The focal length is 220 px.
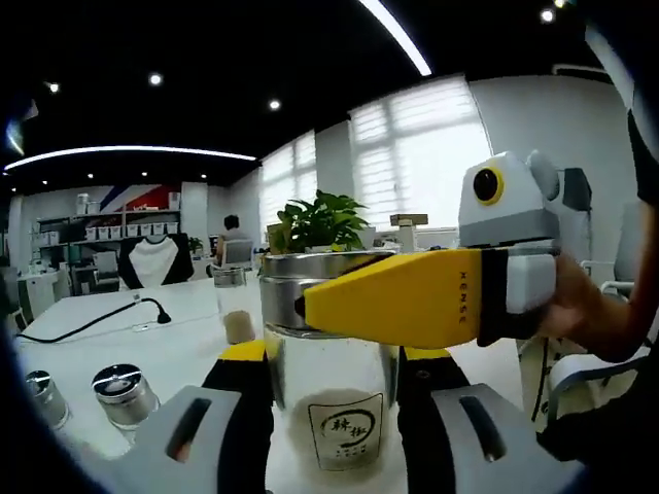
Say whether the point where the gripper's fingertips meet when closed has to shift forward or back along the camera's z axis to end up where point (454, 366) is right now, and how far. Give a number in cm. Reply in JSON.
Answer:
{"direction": "back", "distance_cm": 5.8}

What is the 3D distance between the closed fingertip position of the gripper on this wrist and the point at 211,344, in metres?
0.288

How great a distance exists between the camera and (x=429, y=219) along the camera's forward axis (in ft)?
6.994

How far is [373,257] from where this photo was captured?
6.7 centimetres

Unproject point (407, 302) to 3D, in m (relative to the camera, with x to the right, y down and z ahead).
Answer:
(0.016, 0.013, 0.047)

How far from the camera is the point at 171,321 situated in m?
0.362

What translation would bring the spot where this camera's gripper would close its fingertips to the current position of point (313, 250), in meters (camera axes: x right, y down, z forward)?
(-0.088, -0.029, 0.726)

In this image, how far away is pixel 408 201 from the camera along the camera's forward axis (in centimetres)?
226.2

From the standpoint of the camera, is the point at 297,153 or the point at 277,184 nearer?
the point at 297,153

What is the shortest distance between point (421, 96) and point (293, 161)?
230.3cm

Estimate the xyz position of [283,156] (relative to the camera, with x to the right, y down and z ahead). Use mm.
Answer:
(-962, -1611, 3639)

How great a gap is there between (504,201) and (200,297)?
2.469 feet

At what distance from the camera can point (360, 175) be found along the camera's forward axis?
262.4 cm

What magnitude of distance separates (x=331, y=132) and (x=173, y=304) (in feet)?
9.789

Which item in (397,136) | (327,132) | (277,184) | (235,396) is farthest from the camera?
(277,184)

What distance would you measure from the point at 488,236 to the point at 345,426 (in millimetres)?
134

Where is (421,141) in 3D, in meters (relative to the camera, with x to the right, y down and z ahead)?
(0.945, -1.150, 2.072)

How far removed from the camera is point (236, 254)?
2.359 meters

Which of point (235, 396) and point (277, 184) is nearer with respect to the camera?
point (235, 396)

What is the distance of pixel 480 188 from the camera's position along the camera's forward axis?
11.9 centimetres

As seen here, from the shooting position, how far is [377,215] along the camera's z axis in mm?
2520

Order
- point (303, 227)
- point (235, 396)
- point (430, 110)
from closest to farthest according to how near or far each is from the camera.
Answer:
point (235, 396)
point (303, 227)
point (430, 110)

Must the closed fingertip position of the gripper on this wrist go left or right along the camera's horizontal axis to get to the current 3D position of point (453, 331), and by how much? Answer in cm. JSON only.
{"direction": "right", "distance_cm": 3.1}

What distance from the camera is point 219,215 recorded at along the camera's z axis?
475.4 centimetres

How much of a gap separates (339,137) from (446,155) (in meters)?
1.496

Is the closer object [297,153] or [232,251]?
[232,251]
